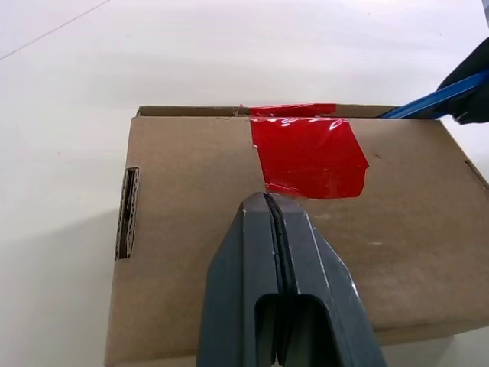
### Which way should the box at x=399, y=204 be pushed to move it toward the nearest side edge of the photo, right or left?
Right

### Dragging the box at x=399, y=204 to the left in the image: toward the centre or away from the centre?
Toward the centre

